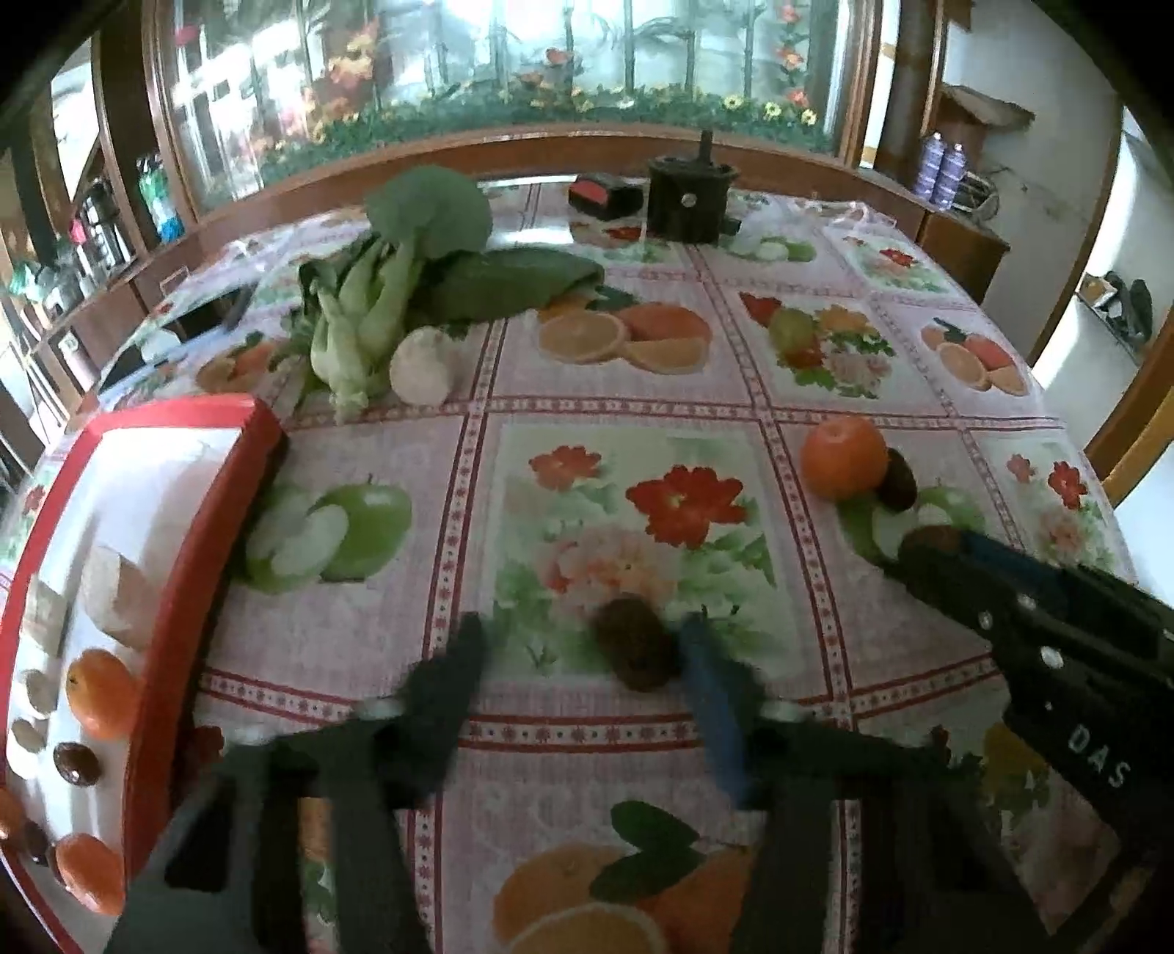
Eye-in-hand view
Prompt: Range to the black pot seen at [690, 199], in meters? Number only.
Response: 0.255

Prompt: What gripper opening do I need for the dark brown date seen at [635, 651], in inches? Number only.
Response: 0.8

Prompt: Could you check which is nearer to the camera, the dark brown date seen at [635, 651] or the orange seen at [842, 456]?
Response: dark brown date

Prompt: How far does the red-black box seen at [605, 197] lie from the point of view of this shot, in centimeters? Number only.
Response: 29.2

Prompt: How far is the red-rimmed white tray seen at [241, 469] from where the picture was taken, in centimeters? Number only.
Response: 13.4

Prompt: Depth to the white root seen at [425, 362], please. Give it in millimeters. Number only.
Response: 165

